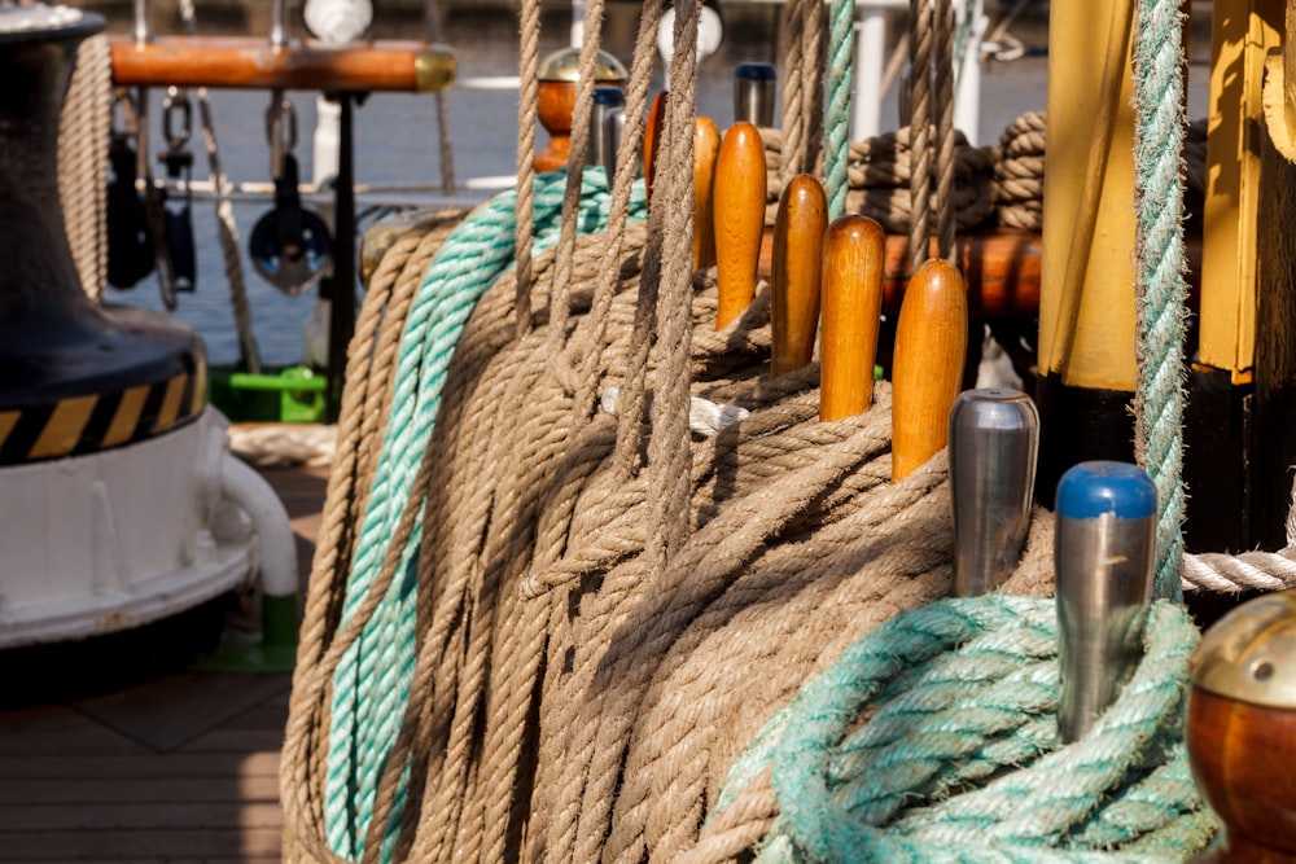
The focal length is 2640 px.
the varnished wooden pin seen at (928, 363) how wide
Answer in m.
0.04 meters
